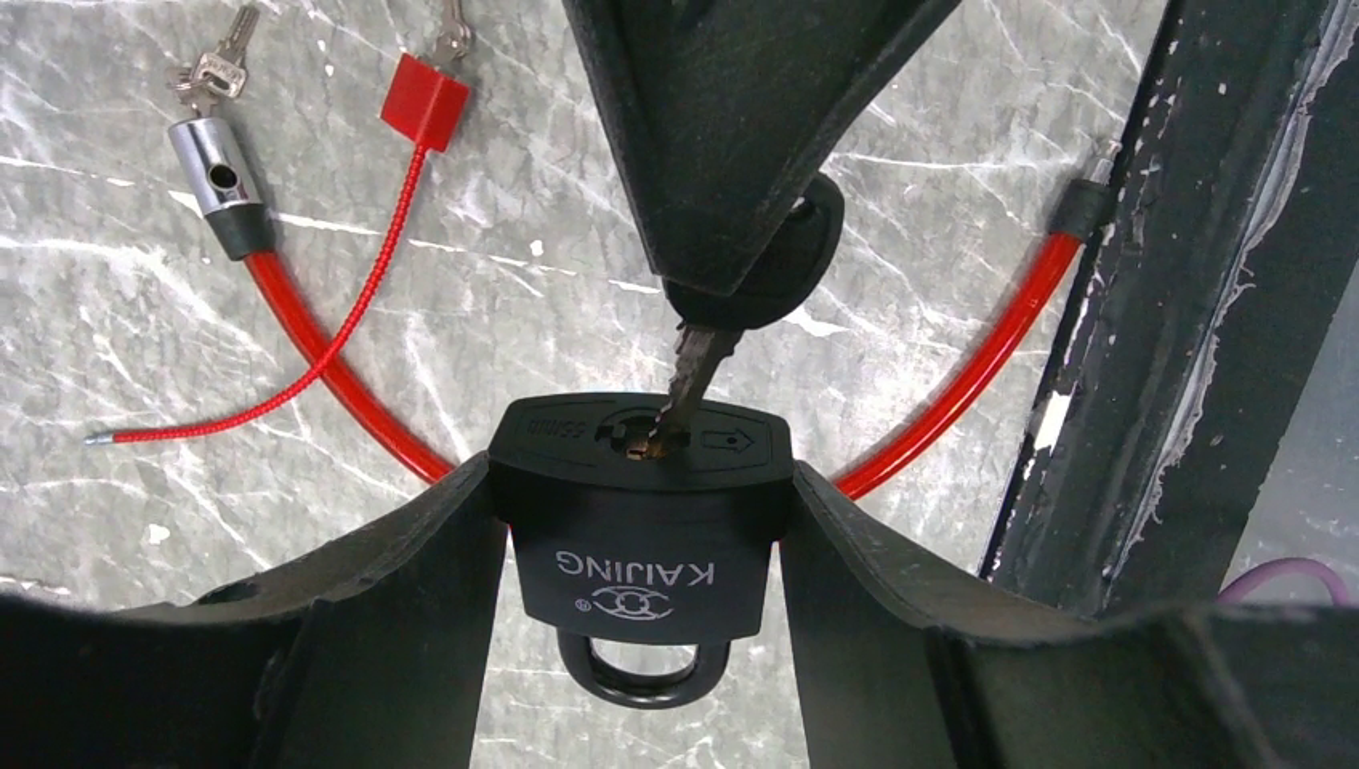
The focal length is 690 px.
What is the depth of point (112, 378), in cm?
34.8
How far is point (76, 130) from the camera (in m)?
0.321
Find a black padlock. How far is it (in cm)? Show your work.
Pixel: (643, 535)
Endpoints: (515, 551), (770, 551)
Size in the image = 770 - 515 = 255 px
Real size: about 5.0 cm
Distance from the camera = focal length * real size / size in the image = 690 * 5.0 / 255 = 13.5 cm
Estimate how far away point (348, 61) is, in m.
0.312
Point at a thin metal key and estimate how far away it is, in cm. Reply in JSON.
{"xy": [218, 71], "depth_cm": 30.8}
